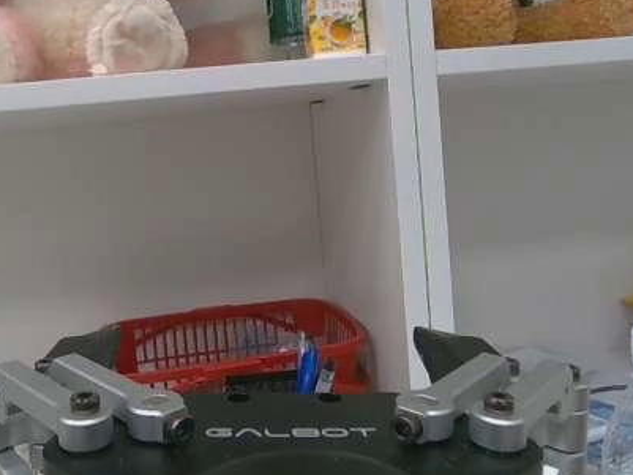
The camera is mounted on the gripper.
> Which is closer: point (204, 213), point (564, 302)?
Point (204, 213)
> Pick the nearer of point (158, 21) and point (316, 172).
Point (158, 21)
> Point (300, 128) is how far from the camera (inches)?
26.7 inches
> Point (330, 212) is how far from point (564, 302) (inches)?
13.1 inches
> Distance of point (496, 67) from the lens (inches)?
18.5 inches
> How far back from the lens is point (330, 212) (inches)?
25.5 inches
